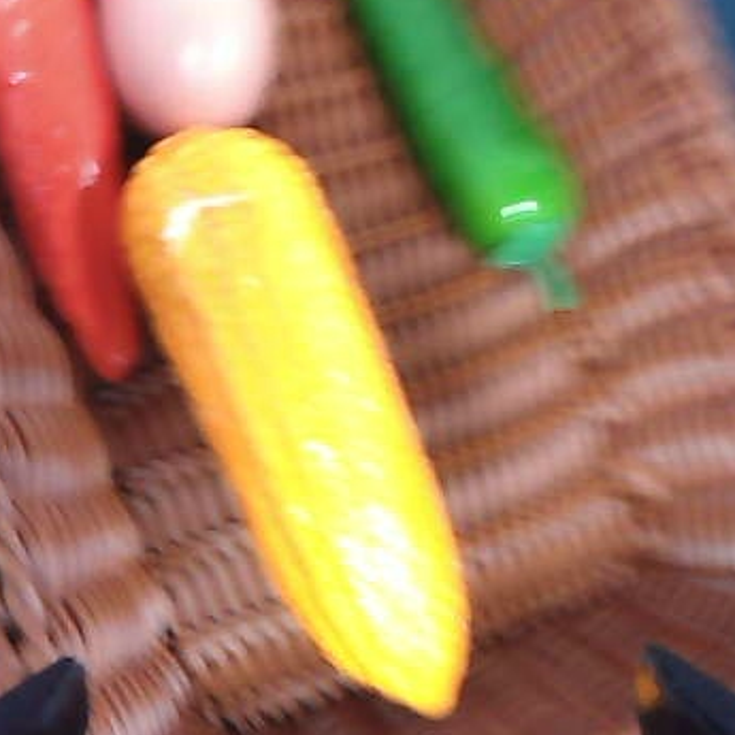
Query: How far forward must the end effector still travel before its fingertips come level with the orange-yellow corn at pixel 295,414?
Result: Still 9.4 centimetres.
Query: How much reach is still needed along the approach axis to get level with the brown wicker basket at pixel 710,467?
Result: It's 12.7 centimetres.
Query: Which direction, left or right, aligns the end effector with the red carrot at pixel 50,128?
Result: From what I can see, left.
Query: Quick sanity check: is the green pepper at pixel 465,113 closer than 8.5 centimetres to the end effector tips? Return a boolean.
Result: false
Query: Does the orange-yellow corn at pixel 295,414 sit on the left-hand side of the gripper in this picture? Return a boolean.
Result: true
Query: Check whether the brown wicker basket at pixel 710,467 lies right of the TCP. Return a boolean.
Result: true
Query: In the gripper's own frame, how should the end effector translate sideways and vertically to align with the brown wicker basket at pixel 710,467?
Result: It's 8.8 centimetres right and 2.2 centimetres down in the gripper's frame.
